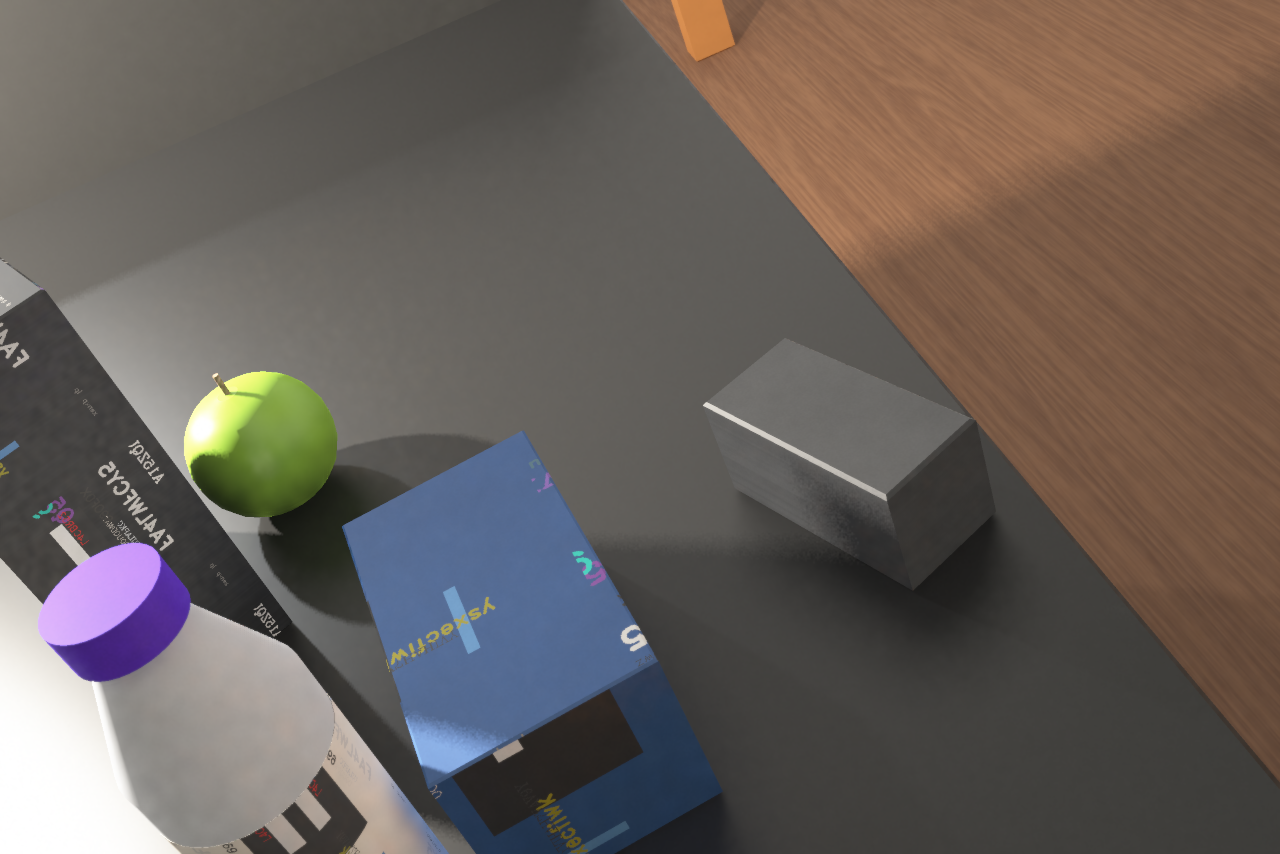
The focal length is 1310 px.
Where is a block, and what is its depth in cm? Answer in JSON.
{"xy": [854, 459], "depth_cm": 41.8}
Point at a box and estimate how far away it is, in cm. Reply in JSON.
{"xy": [522, 665], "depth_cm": 36.9}
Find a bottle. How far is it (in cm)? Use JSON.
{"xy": [220, 722], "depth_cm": 30.3}
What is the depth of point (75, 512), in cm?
44.5
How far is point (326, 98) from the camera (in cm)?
93.3
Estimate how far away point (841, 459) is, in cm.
42.0
